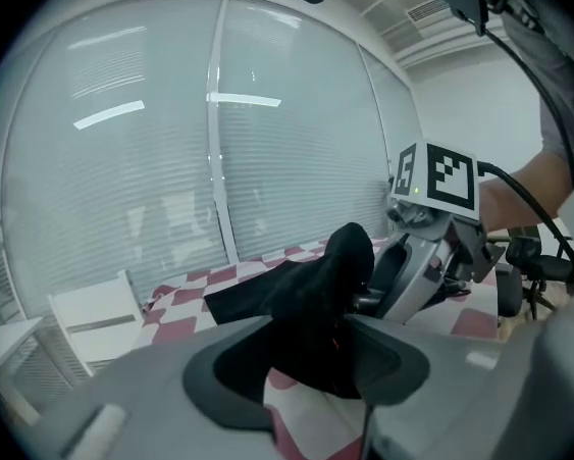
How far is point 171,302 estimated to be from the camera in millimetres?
314

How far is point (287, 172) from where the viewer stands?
0.617 meters

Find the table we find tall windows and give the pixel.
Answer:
[127, 182]

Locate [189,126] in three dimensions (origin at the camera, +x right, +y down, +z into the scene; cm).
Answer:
(-34.4, -35.7, 44.1)

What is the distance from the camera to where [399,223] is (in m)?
0.157

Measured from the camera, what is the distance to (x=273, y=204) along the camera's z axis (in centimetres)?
60.3

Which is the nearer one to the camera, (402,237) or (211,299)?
(402,237)

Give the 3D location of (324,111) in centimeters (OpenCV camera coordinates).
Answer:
(17.9, -61.6, 67.3)

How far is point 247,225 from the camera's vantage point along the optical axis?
22.18 inches

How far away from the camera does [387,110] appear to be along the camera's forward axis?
93.0 cm

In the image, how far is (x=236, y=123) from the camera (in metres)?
0.512

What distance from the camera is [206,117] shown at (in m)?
0.460

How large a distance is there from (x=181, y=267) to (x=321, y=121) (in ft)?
2.852

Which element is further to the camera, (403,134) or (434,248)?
(403,134)

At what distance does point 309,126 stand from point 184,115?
519 millimetres

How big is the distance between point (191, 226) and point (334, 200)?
628 mm

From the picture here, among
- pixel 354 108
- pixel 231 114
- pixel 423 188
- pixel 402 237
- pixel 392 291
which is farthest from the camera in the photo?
pixel 354 108

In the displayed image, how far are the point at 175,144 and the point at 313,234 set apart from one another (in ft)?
2.098
